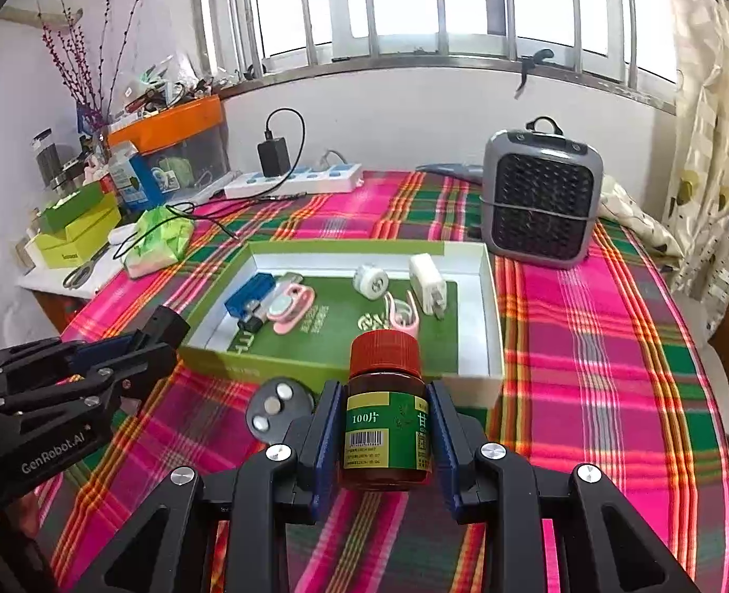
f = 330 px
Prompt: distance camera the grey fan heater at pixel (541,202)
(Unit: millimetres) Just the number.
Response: 256

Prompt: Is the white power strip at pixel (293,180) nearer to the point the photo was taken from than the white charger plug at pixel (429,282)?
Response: No.

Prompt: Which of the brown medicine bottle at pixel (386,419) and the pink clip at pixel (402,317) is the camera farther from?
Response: pink clip

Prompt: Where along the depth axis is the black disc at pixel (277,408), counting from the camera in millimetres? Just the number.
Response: 185

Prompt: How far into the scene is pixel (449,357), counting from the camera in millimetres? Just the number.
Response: 227

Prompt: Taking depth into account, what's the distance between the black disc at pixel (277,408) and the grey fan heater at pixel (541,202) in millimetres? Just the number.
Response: 274

